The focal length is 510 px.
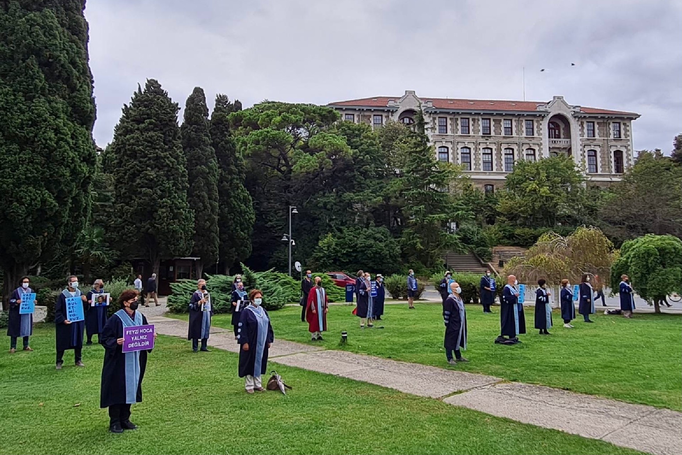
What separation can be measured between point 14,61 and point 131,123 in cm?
1209

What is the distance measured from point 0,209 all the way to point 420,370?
1613 cm

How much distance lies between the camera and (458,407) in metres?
7.39

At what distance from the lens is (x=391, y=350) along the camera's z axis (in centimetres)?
1210

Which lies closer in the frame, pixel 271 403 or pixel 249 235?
pixel 271 403

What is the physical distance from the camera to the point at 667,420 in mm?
6719

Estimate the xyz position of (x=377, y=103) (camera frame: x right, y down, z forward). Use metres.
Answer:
(4.61, -15.72, 64.81)

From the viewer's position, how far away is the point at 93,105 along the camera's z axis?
21.5 m

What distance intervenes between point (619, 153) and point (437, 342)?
6574 cm

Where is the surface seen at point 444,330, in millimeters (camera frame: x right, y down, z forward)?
(3182, 3149, 15727)

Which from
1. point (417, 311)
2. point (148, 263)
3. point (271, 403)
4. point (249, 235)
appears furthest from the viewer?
point (249, 235)

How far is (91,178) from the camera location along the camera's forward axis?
20781mm

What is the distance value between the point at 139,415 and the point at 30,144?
15.9 meters

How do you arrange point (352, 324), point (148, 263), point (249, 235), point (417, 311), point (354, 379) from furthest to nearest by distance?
1. point (249, 235)
2. point (148, 263)
3. point (417, 311)
4. point (352, 324)
5. point (354, 379)

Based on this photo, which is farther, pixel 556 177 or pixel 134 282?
pixel 556 177

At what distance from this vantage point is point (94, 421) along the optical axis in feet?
22.2

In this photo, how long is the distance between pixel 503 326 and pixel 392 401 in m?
6.22

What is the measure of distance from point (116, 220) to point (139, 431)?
26.4 metres

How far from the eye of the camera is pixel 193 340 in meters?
12.7

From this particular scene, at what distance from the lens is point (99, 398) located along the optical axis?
26.4ft

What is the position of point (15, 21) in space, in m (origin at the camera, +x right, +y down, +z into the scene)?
(-12.19, -7.72, 19.19)

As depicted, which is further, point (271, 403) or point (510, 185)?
point (510, 185)

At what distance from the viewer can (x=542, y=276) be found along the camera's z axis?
21.6 m
